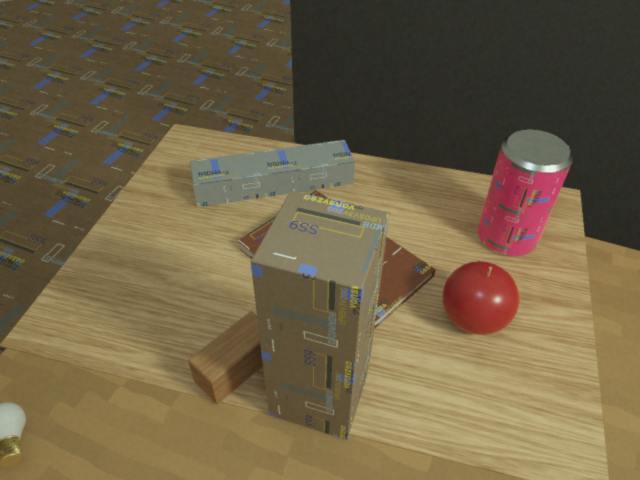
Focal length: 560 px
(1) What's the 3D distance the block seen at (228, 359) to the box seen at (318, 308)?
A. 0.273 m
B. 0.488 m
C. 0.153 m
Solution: C
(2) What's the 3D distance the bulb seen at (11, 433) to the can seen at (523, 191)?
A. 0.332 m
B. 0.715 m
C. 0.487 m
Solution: C
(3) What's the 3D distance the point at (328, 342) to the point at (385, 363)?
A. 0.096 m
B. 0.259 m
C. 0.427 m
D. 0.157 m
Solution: D
